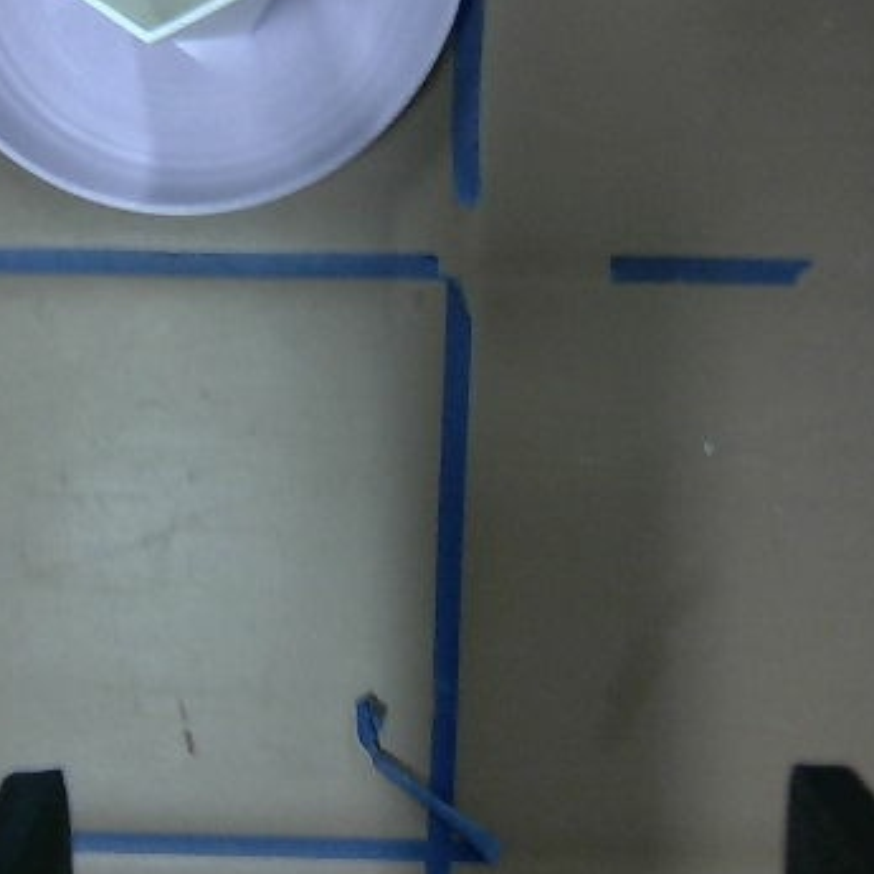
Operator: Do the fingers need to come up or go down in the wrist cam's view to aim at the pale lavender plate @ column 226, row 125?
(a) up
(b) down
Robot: a
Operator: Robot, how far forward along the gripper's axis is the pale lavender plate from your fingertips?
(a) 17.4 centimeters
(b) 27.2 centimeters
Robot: b
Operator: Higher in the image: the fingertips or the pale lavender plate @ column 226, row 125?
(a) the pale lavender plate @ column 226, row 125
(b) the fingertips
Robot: a
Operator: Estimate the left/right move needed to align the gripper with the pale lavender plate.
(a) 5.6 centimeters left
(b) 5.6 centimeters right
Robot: a
